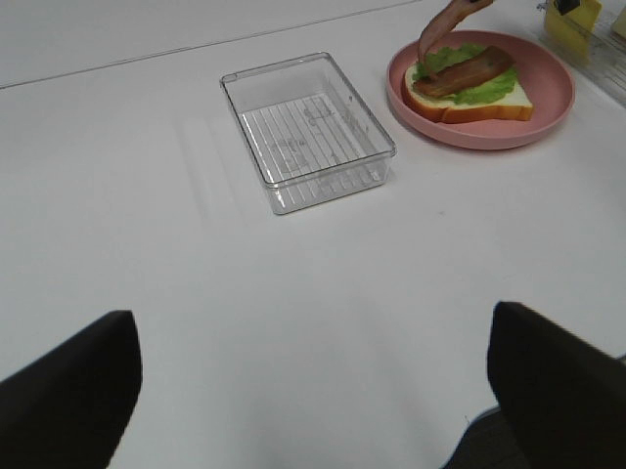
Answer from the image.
The distance from the camera to point (582,216) comes out to 46 cm.
In camera coordinates, point (589,243) has a depth of 44 cm.
Between point (214,275) and point (108,449), the one more in the foreground is point (108,449).
